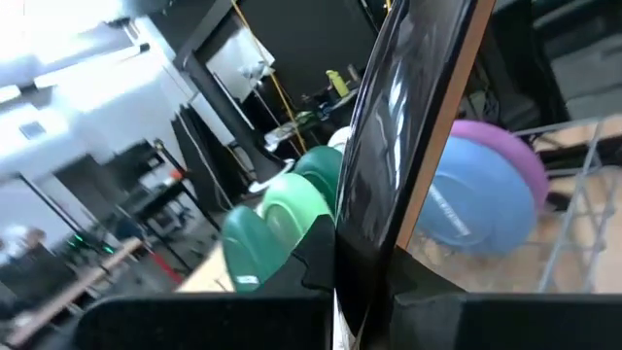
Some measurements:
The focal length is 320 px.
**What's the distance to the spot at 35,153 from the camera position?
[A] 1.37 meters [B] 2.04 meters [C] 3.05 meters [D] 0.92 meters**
[C]

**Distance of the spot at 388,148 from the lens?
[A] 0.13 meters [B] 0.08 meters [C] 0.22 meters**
[B]

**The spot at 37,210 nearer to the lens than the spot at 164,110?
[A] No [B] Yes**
[B]

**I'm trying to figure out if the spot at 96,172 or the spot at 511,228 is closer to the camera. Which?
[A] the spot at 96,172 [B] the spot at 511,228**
[B]

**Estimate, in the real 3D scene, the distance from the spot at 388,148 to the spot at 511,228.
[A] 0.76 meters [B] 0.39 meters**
[B]

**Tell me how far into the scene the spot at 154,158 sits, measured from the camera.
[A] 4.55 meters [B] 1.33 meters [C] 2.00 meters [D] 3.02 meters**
[D]

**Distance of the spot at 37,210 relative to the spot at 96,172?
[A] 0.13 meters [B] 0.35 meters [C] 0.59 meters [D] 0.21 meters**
[C]

